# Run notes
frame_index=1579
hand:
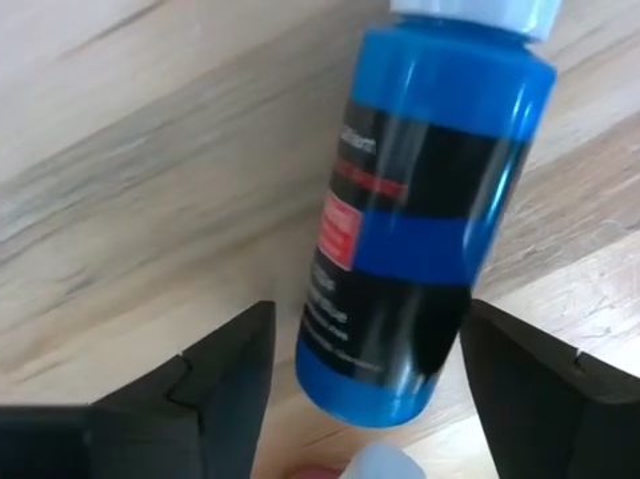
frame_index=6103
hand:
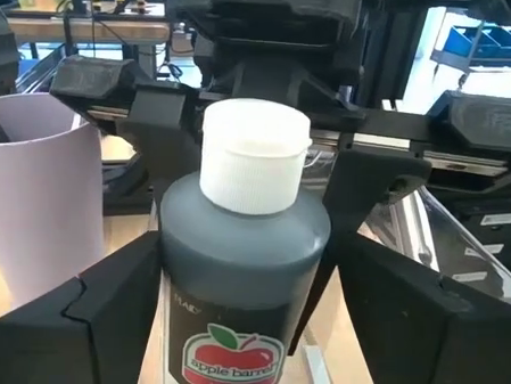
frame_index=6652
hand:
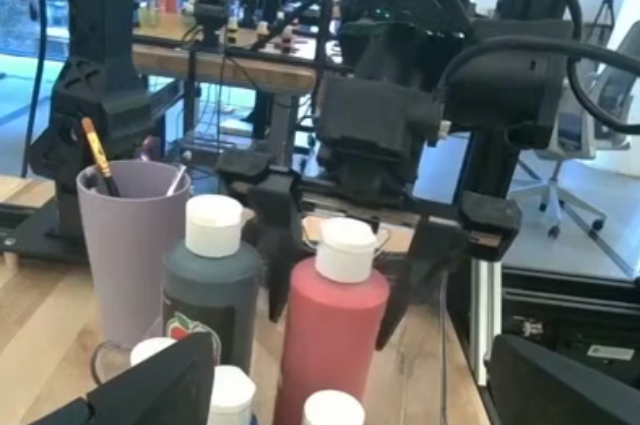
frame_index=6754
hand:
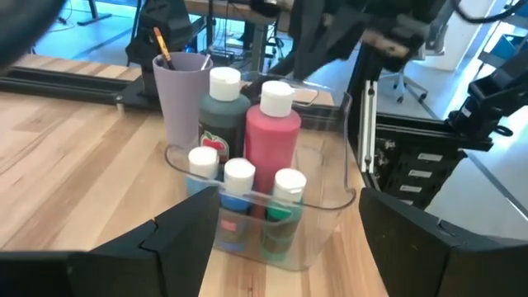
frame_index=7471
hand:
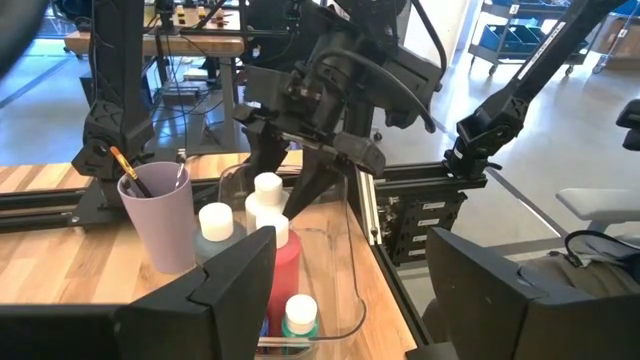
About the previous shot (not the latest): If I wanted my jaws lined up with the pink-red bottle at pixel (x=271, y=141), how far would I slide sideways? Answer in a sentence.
The side-to-side move that centers the gripper on the pink-red bottle at pixel (x=271, y=141) is 0.006 metres left.
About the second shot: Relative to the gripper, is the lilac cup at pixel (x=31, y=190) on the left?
yes
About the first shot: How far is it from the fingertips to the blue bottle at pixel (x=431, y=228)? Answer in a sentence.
Measured at the fingertips, my distance to the blue bottle at pixel (x=431, y=228) is 0.040 metres.
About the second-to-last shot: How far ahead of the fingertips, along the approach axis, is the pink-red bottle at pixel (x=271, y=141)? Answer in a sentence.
Moving straight along its axis, the tool tip reaches the level of the pink-red bottle at pixel (x=271, y=141) after 0.121 metres.
